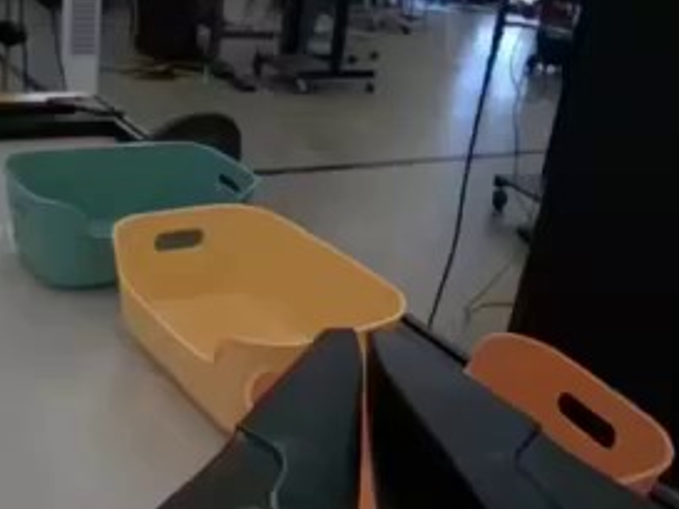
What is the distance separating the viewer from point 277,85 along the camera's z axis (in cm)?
489.2

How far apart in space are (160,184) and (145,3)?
4.56 meters

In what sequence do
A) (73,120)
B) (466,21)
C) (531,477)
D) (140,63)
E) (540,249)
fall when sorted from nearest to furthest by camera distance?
1. (531,477)
2. (73,120)
3. (540,249)
4. (140,63)
5. (466,21)

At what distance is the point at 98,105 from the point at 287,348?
0.57 metres

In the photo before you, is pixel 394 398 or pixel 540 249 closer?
pixel 394 398

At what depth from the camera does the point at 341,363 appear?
9.2 centimetres

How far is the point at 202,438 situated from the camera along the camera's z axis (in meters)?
0.37

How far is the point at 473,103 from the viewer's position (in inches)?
198.60

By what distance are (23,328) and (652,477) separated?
12.43 inches

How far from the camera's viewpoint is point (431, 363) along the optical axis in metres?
0.09

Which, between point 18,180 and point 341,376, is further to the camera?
point 18,180

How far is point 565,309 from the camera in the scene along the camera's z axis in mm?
1697

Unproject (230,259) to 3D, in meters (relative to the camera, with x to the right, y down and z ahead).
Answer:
(-0.068, 0.003, 0.488)

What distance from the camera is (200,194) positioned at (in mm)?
585

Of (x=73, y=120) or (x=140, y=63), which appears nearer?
(x=73, y=120)

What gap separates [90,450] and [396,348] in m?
0.29

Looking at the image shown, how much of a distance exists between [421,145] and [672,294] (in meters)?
2.68

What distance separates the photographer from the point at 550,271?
1702 millimetres

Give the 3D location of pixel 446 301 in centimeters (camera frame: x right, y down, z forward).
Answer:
(32.4, 14.5, 253.5)

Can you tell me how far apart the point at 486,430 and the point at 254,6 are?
5.61m

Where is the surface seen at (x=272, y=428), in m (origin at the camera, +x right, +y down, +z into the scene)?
(-0.006, 0.016, 0.075)

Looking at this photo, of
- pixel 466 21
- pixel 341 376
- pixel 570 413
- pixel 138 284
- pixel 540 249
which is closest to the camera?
pixel 341 376

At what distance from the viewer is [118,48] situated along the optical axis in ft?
16.03
